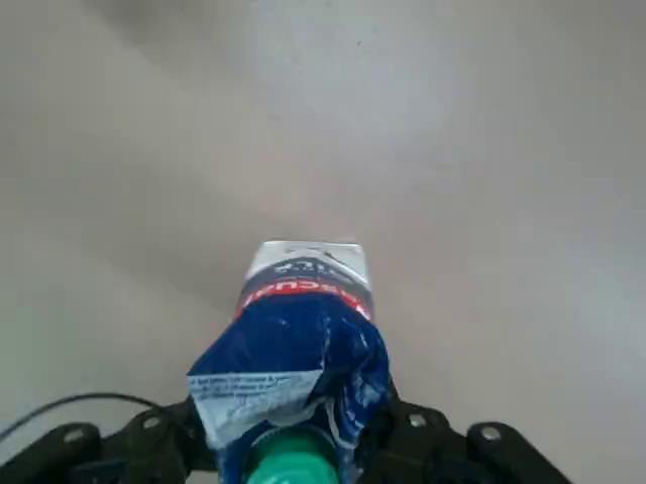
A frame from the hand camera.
- estimated depth of the spot at pixel x=360, y=17: 0.276 m
- the spot at pixel x=165, y=21 distance to camera: 0.274 m
- sensor-to-spot at pixel x=122, y=232 distance: 0.298 m
- depth reading for the spot at pixel x=415, y=369: 0.320 m
- estimated depth of the spot at pixel x=241, y=84: 0.282 m
- depth at the spot at pixel x=137, y=68: 0.278 m
- distance the spot at pixel x=122, y=232 to the spot at pixel x=213, y=265: 0.073 m
- the spot at pixel x=241, y=84 to the spot at pixel x=165, y=21 dist: 0.068 m
